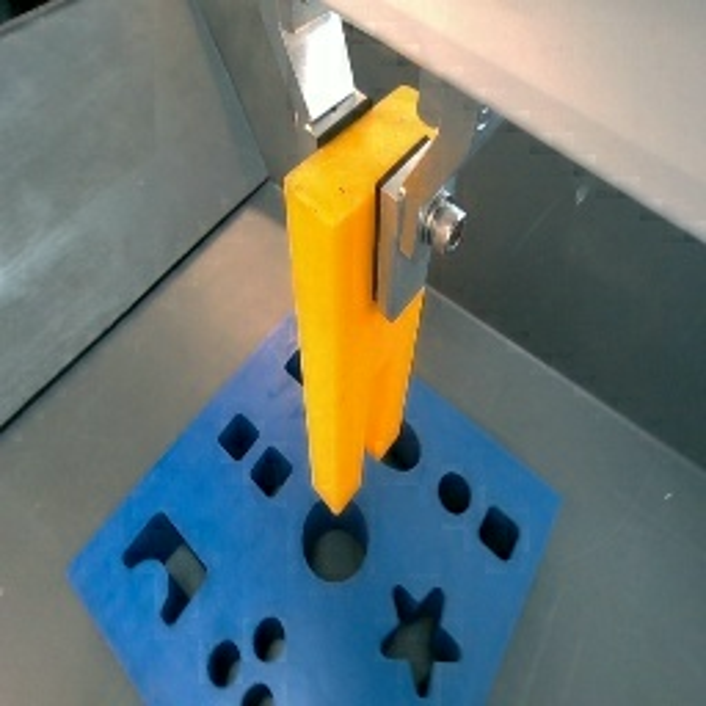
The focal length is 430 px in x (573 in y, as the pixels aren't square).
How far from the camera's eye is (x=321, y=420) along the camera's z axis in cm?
18.4

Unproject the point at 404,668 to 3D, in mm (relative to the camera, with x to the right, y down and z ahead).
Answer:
(33, 133, 239)

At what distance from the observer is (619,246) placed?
0.326 metres

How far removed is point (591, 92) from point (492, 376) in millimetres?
346

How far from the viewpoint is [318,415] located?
7.15 inches

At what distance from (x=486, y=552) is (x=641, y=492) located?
0.163m

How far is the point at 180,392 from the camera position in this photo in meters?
0.380

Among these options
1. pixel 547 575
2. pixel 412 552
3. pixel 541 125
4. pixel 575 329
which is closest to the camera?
pixel 541 125

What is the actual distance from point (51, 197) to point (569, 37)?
1.469 ft

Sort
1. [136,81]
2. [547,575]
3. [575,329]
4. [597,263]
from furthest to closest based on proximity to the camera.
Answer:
[136,81]
[575,329]
[597,263]
[547,575]

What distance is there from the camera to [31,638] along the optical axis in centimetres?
28.9

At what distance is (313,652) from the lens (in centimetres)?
24.3

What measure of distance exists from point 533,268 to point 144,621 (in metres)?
0.352

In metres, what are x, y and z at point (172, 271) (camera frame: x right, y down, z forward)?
(-0.180, -0.064, 0.448)

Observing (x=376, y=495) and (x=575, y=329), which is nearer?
(x=376, y=495)

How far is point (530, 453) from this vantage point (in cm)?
35.5

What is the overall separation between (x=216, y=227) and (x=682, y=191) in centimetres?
46.8

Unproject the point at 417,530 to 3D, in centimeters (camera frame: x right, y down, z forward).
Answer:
(4.7, 8.6, 27.5)

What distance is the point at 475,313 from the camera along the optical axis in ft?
1.379

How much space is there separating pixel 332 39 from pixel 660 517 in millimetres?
363

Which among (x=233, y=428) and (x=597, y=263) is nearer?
(x=233, y=428)

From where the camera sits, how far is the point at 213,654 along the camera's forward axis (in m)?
0.245
